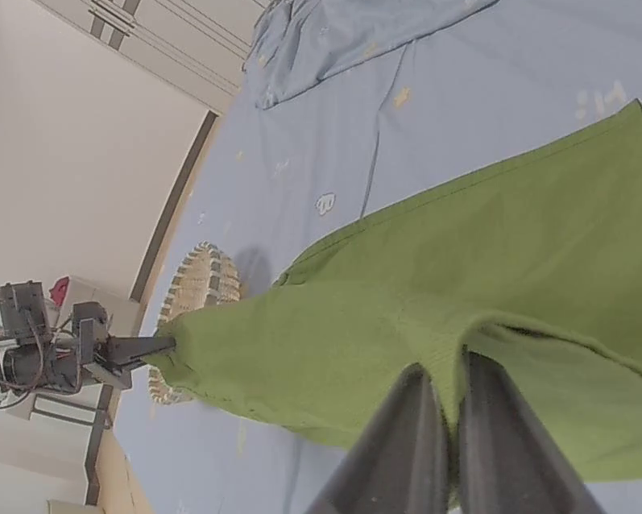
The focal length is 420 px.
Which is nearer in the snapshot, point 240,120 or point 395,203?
point 395,203

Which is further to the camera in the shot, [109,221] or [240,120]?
[109,221]

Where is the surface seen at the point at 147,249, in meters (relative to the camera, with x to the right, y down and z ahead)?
(-1.546, -0.023, 3.792)

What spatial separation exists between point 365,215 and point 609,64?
1.103ft

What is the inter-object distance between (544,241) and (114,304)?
152.43 inches

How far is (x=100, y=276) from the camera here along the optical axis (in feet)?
11.674

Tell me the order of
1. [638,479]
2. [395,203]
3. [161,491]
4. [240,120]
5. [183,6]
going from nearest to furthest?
1. [638,479]
2. [395,203]
3. [161,491]
4. [240,120]
5. [183,6]

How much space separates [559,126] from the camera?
319 mm

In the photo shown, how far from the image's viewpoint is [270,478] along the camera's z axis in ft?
1.696

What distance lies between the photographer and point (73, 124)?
3.045m

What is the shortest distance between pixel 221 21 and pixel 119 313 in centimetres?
280.5

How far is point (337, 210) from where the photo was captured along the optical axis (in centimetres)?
58.2

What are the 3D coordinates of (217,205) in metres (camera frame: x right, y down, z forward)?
(-0.254, -0.118, 1.042)

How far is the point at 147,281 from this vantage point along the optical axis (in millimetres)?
3817

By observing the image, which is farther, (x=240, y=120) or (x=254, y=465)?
(x=240, y=120)

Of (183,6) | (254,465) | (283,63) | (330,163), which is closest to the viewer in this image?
(254,465)

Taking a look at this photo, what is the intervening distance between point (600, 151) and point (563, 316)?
0.447ft

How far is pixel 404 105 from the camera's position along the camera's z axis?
21.03 inches

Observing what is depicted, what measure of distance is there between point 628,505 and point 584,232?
0.633 feet

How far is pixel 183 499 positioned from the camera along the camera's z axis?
70.3cm

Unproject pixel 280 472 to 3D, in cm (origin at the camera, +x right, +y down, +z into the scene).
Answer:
(-5.7, 25.8, 50.4)

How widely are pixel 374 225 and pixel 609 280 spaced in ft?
0.940

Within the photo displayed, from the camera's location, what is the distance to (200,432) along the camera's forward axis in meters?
0.713
